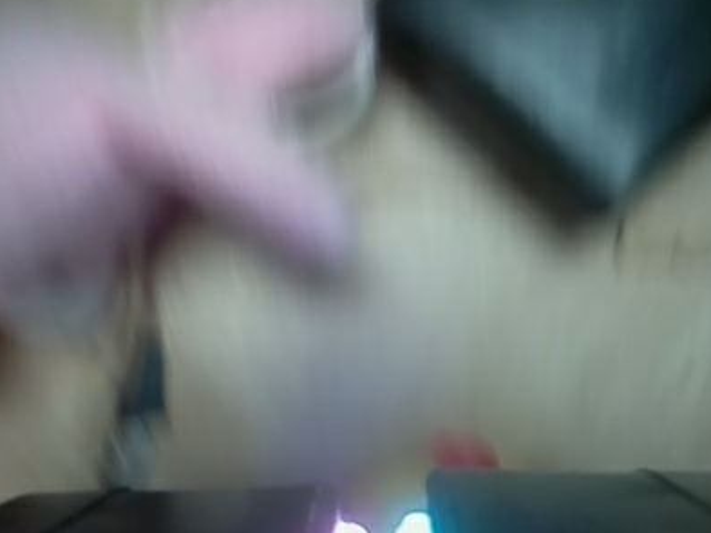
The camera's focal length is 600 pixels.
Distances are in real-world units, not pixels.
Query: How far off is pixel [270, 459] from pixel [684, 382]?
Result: roughly 74 millimeters
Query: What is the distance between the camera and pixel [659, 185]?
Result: roughly 104 millimeters
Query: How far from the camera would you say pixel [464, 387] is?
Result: roughly 103 millimeters
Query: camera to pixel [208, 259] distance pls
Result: roughly 104 millimeters
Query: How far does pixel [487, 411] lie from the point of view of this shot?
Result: roughly 102 millimeters
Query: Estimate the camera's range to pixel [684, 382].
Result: roughly 102 millimeters
